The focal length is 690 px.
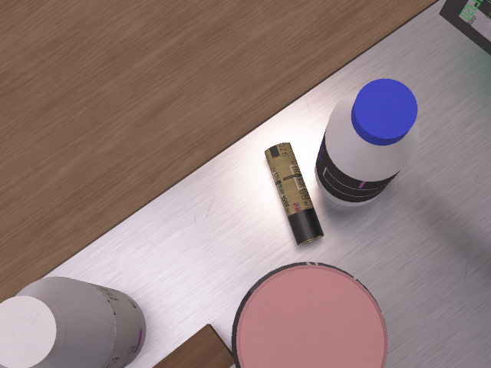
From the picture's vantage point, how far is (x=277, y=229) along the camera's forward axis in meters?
0.45

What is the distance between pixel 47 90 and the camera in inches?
52.05

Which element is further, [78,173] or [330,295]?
[78,173]

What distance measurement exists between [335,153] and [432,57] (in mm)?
152

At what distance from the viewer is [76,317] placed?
31.5 centimetres

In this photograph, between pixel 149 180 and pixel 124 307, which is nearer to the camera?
pixel 124 307

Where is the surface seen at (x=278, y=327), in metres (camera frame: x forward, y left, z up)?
(0.342, -0.016, -0.071)

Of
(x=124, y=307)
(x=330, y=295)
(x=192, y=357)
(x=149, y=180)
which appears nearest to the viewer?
(x=330, y=295)

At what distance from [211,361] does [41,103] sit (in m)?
1.01

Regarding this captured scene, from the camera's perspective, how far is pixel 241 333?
0.34m

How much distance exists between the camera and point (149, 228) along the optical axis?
0.45m

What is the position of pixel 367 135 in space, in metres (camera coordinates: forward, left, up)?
(0.330, -0.058, 0.023)

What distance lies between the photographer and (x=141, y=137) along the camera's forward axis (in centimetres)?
129.8

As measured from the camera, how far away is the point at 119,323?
1.178 ft

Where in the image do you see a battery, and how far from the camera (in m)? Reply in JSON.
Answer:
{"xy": [294, 193], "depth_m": 0.437}

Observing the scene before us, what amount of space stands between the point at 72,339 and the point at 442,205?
25.7 cm

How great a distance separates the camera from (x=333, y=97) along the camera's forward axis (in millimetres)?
469

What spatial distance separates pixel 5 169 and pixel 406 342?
102.7cm
